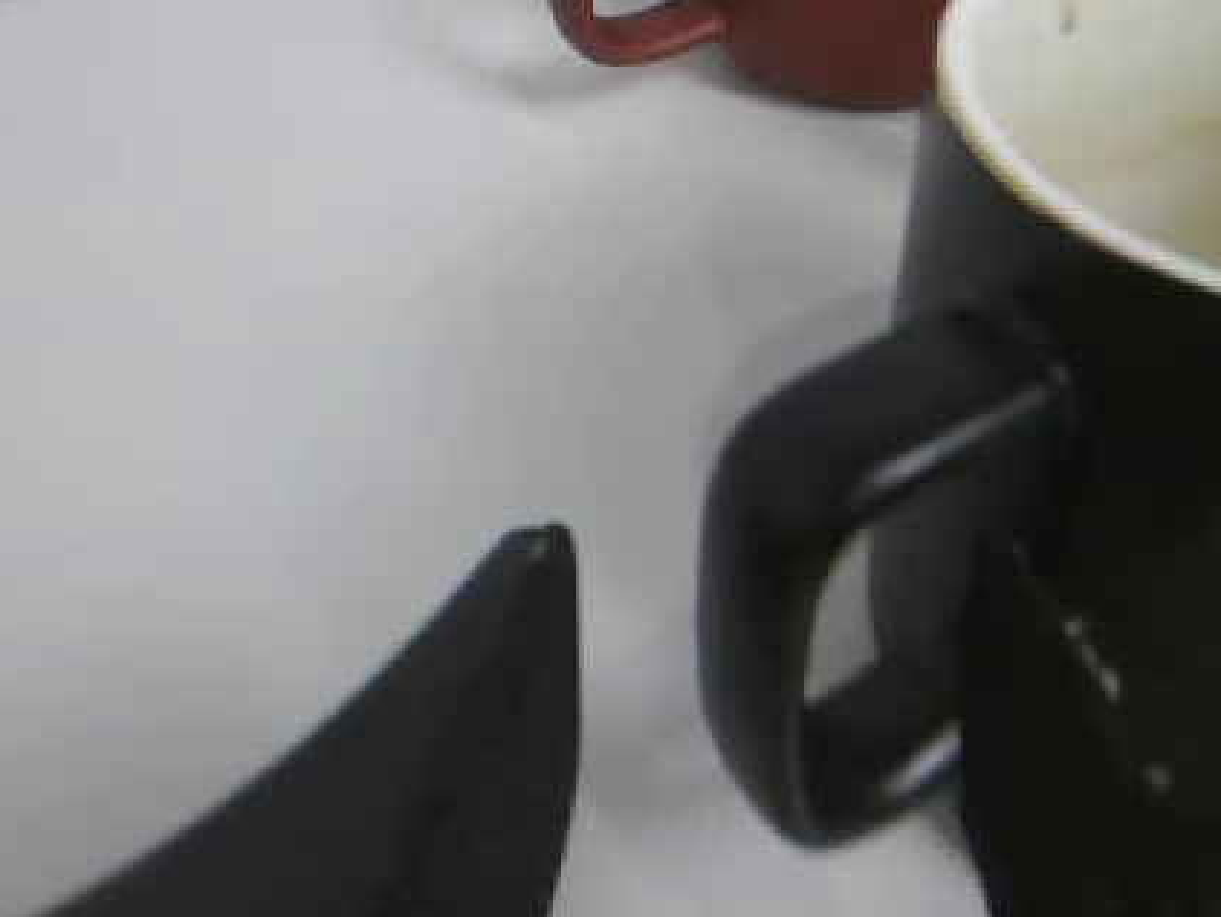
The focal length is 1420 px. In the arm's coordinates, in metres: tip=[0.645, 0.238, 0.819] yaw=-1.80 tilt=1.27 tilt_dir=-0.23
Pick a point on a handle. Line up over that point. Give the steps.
Handle: at (808, 574)
Where the gripper would land: (761, 625)
Gap right in the image ~ 0.004 m
Gap up in the image ~ 0.001 m
Image right, in the arm's axes = (cos(yaw), sin(yaw)) = (cos(-1.80), sin(-1.80)) = (-0.227, -0.974)
Image up, in the arm's axes = (-sin(yaw), cos(yaw)) = (0.974, -0.227)
Move = gap right * image right + gap up * image up = 0.004 * (-0.227, -0.974) + 0.001 * (0.974, -0.227) = (0.000, -0.004) m
Target = tip + move = (0.645, 0.238) + (0.000, -0.004) = (0.645, 0.234) m
Distance to move = sqrt(0.000**2 + (-0.004)**2) = 0.004 m
Lined up to begin with (within 0.02 m)? 0.004 < 0.02, so yes
